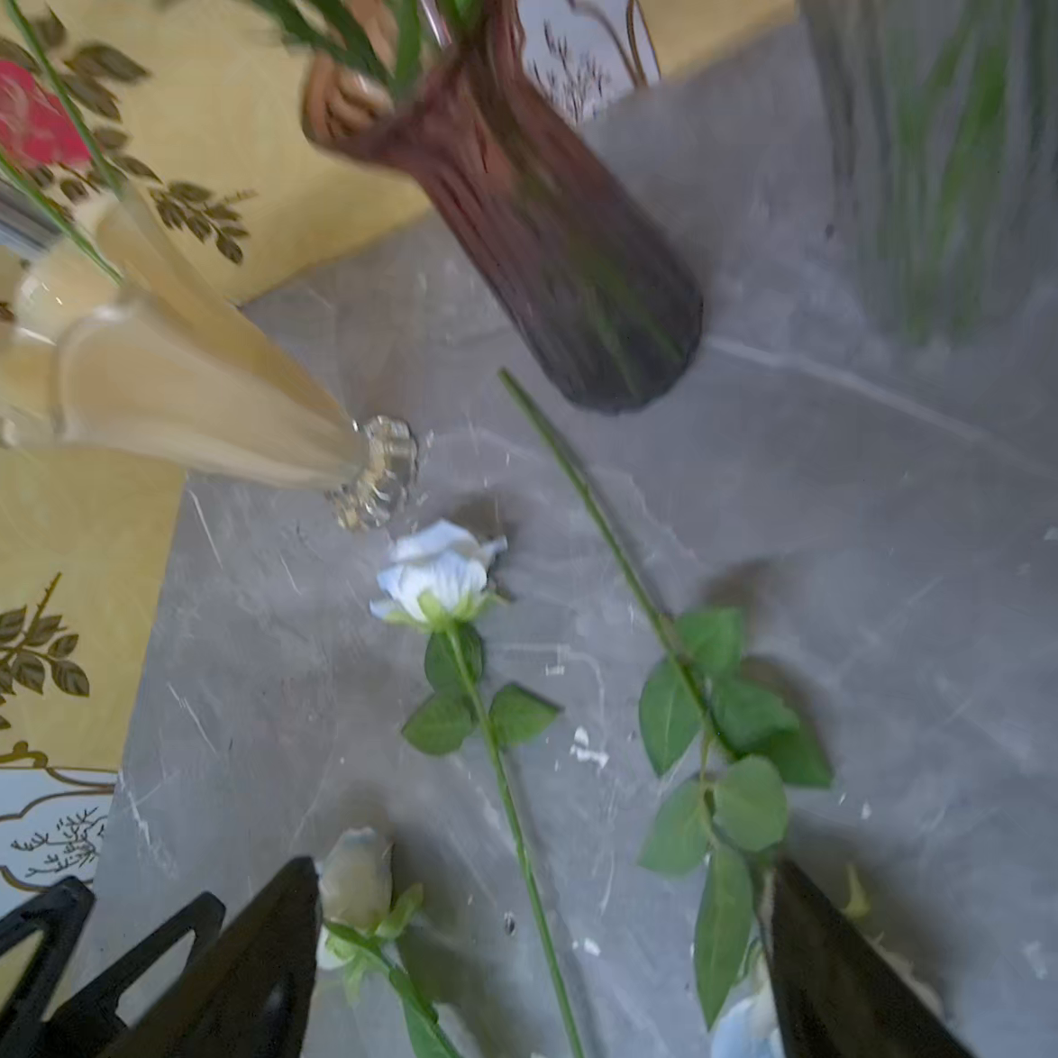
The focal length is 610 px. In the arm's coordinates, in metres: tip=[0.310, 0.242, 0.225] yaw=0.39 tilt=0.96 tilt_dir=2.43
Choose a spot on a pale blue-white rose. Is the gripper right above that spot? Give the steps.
Pale blue-white rose: pixel (435, 588)
Spot straight below the gripper: (807, 826)
Gap right in the image ≈ -0.181 m
Gap up in the image ≈ 0.118 m
Image right, in the arm's axes = (cos(yaw), sin(yaw)) = (cos(0.39), sin(0.39)) = (0.925, 0.380)
Image up, in the arm's axes = (-sin(yaw), cos(yaw)) = (-0.380, 0.925)
Move = gap right · image right + gap up · image up = -0.181 · (0.925, 0.380) + 0.118 · (-0.380, 0.925) = (-0.212, 0.040) m
Target = tip + move = (0.310, 0.242) + (-0.212, 0.040) = (0.098, 0.282) m
Distance to move = √((-0.212)² + 0.040²) = 0.216 m
Lined up (within 0.02 m)? 0.216 ≥ 0.02, so no
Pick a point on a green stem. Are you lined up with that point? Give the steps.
Green stem: pixel (453, 640)
Spot straight below the gripper: (807, 826)
Gap right in the image ≈ -0.193 m
Gap up in the image ≈ 0.096 m
Image right, in the arm's axes = (cos(yaw), sin(yaw)) = (cos(0.39), sin(0.39)) = (0.925, 0.380)
Image up, in the arm's axes = (-sin(yaw), cos(yaw)) = (-0.380, 0.925)
Move = gap right · image right + gap up · image up = -0.193 · (0.925, 0.380) + 0.096 · (-0.380, 0.925) = (-0.215, 0.015) m
Target = tip + move = (0.310, 0.242) + (-0.215, 0.015) = (0.095, 0.257) m
Distance to move = √((-0.215)² + 0.015²) = 0.216 m
Lined up (within 0.02 m)? 0.216 ≥ 0.02, so no
